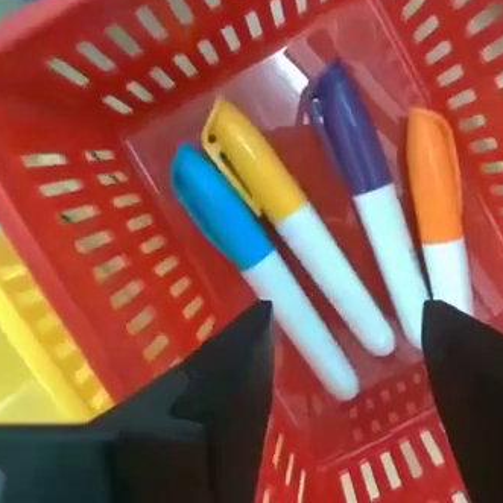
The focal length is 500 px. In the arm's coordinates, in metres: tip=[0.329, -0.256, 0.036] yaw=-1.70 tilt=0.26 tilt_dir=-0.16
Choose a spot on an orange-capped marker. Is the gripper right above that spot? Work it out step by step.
Orange-capped marker: at (435, 198)
Where the gripper would land: (336, 284)
Error right in the image ≈ 0.027 m
Error up in the image ≈ 0.025 m
Image right, in the arm's axes = (cos(yaw), sin(yaw)) = (cos(-1.70), sin(-1.70)) = (-0.129, -0.992)
Image up, in the arm's axes = (-sin(yaw), cos(yaw)) = (0.992, -0.129)
Move = error right · image right + error up · image up = 0.027 · (-0.129, -0.992) + 0.025 · (0.992, -0.129) = (0.021, -0.030) m
Goal = tip + move = (0.329, -0.256) + (0.021, -0.030) = (0.350, -0.286) m
Length of the move = √(0.021² + (-0.030)²) = 0.037 m
Lined up (within 0.02 m)? 0.037 ≥ 0.02, so no
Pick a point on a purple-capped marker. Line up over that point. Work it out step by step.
Purple-capped marker: at (362, 205)
Where the gripper would land: (336, 284)
Error right in the image ≈ 0.007 m
Error up in the image ≈ 0.023 m
Image right, in the arm's axes = (cos(yaw), sin(yaw)) = (cos(-1.70), sin(-1.70)) = (-0.129, -0.992)
Image up, in the arm's axes = (-sin(yaw), cos(yaw)) = (0.992, -0.129)
Move = error right · image right + error up · image up = 0.007 · (-0.129, -0.992) + 0.023 · (0.992, -0.129) = (0.022, -0.010) m
Goal = tip + move = (0.329, -0.256) + (0.022, -0.010) = (0.351, -0.266) m
Length of the move = √(0.022² + (-0.010)²) = 0.024 m
Already lined up (within 0.02 m)? 0.024 ≥ 0.02, so no
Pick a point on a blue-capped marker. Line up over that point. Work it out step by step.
Blue-capped marker: at (254, 266)
Where the gripper would land: (336, 284)
Error right in the image ≈ -0.024 m
Error up in the image ≈ 0.006 m
Image right, in the arm's axes = (cos(yaw), sin(yaw)) = (cos(-1.70), sin(-1.70)) = (-0.129, -0.992)
Image up, in the arm's axes = (-sin(yaw), cos(yaw)) = (0.992, -0.129)
Move = error right · image right + error up · image up = -0.024 · (-0.129, -0.992) + 0.006 · (0.992, -0.129) = (0.009, 0.023) m
Goal = tip + move = (0.329, -0.256) + (0.009, 0.023) = (0.338, -0.233) m
Length of the move = √(0.009² + 0.023²) = 0.025 m
Already lined up (within 0.02 m)? 0.025 ≥ 0.02, so no
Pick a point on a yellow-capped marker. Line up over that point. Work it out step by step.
Yellow-capped marker: at (292, 222)
Where the gripper would land: (336, 284)
Error right in the image ≈ -0.013 m
Error up in the image ≈ 0.018 m
Image right, in the arm's axes = (cos(yaw), sin(yaw)) = (cos(-1.70), sin(-1.70)) = (-0.129, -0.992)
Image up, in the arm's axes = (-sin(yaw), cos(yaw)) = (0.992, -0.129)
Move = error right · image right + error up · image up = -0.013 · (-0.129, -0.992) + 0.018 · (0.992, -0.129) = (0.020, 0.011) m
Goal = tip + move = (0.329, -0.256) + (0.020, 0.011) = (0.349, -0.245) m
Length of the move = √(0.020² + 0.011²) = 0.023 m
Already lined up (within 0.02 m)? 0.023 ≥ 0.02, so no
